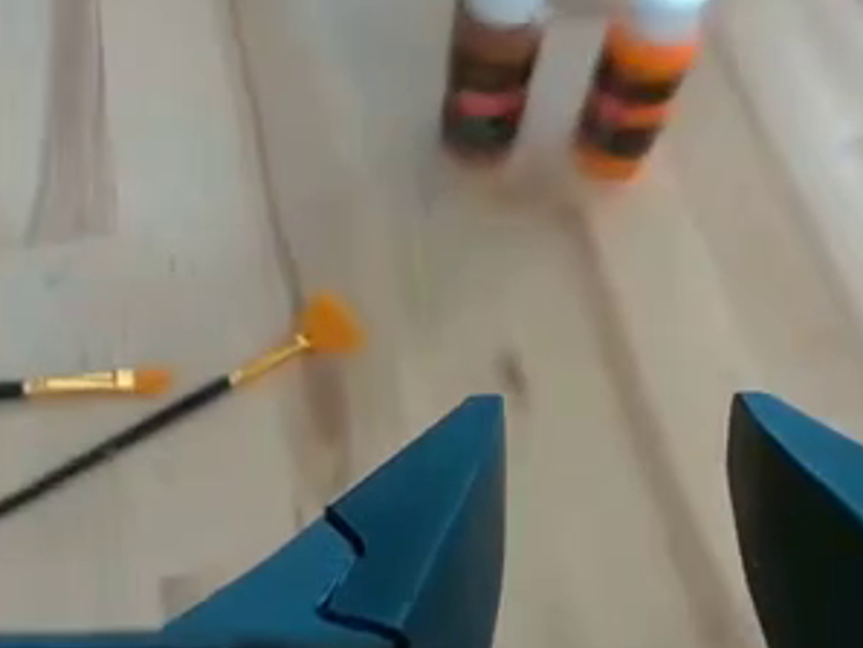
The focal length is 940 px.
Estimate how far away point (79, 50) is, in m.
0.380
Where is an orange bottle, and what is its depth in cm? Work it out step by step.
Position in the image: (653, 39)
Endpoints: (604, 45), (682, 77)
Apparent size = √((682 - 604)² + (77 - 45)²) = 84 px
Physical size ≈ 3.1 cm
Depth = focal length · physical size / apparent size = 940 · 3.1 / 84 = 34.7 cm
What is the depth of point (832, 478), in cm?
8.4
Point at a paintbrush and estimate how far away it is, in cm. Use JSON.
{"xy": [325, 334], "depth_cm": 33.9}
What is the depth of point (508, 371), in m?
0.345
